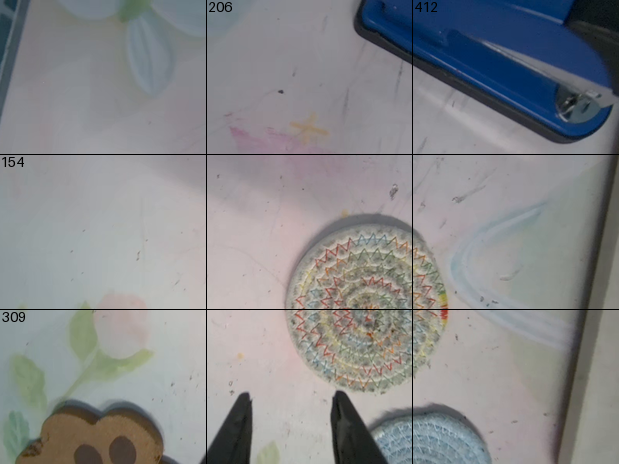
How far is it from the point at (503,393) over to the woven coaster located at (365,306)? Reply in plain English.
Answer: Straight-line distance, the point at (503,393) to the woven coaster located at (365,306): 12cm.
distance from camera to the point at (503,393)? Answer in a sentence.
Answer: The distance from the camera to the point at (503,393) comes out to 19cm.
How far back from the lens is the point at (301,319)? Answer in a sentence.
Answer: The estimated depth of the point at (301,319) from the camera is 18cm.
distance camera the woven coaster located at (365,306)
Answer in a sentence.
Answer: The distance from the camera to the woven coaster located at (365,306) comes out to 18cm.
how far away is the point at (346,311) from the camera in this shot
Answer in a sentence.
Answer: The distance from the camera to the point at (346,311) comes out to 18cm.
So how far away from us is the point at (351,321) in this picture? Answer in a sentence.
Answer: The distance from the camera to the point at (351,321) is 18cm.
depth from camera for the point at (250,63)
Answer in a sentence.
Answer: The camera is separated from the point at (250,63) by 17cm.
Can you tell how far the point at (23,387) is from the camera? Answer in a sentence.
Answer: The distance from the camera to the point at (23,387) is 17cm.
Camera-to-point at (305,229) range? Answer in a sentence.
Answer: In this image, the depth of the point at (305,229) is roughly 18cm.
